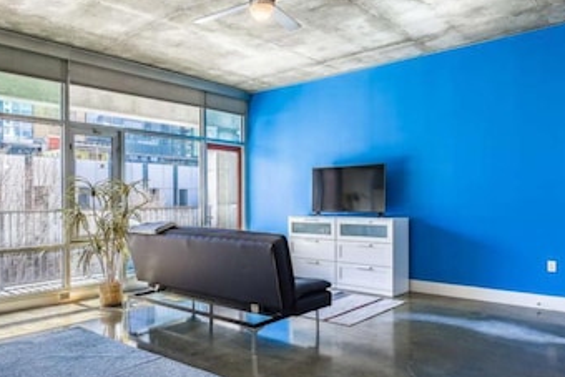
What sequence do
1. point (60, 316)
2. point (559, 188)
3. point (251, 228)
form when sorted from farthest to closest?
point (251, 228) → point (559, 188) → point (60, 316)

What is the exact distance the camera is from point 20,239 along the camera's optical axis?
4.83 meters

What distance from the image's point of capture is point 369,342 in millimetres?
3981

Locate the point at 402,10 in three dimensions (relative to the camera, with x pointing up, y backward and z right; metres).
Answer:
(1.73, -4.74, 1.13)

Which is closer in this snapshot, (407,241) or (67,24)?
(67,24)

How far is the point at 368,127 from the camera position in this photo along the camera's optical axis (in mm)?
6720

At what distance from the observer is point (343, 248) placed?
6.18 m

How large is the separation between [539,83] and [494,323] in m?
2.65

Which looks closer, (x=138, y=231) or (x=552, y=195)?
(x=138, y=231)

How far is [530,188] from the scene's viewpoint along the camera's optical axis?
18.2 feet

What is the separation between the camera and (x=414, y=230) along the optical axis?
6.27m

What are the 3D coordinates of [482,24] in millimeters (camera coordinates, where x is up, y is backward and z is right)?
(1730, -5244, 2058)

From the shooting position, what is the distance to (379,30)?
5234 millimetres

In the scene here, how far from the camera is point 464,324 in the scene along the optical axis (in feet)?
15.3

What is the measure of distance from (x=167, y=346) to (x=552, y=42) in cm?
506

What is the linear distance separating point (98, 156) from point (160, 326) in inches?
99.9

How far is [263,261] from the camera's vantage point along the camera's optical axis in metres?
3.49

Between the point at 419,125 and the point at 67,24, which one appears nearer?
the point at 67,24

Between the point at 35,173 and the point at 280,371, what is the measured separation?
3.64m

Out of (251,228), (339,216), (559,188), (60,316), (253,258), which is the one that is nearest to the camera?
(253,258)

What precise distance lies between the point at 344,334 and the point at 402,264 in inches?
83.0

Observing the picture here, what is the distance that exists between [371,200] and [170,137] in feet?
9.81

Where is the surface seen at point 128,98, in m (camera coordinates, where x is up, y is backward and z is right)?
(1.22, -6.06, -2.13)
